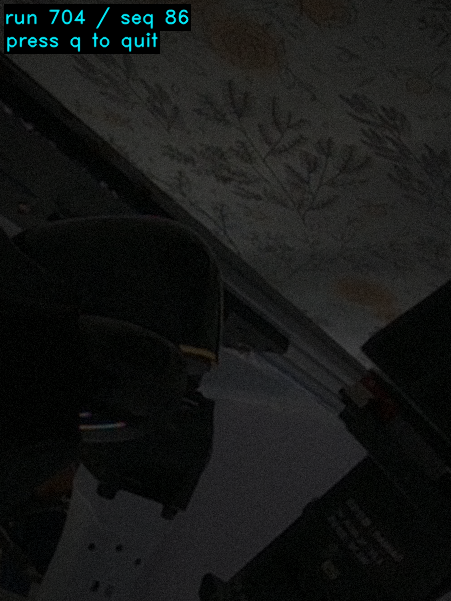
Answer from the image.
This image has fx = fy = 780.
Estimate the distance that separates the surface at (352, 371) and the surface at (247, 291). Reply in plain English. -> Measured in 3D, the distance from the surface at (352, 371) to the surface at (247, 291) is 0.160 meters.
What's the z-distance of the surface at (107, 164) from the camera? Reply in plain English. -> The range from the camera to the surface at (107, 164) is 0.428 meters.
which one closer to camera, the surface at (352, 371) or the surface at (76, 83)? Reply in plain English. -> Between the surface at (352, 371) and the surface at (76, 83), the one more in the foreground is the surface at (76, 83).
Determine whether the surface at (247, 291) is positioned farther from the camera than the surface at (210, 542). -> No.
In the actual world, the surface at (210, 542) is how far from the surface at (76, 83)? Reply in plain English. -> As the crow flies, the surface at (210, 542) to the surface at (76, 83) is 0.610 meters.
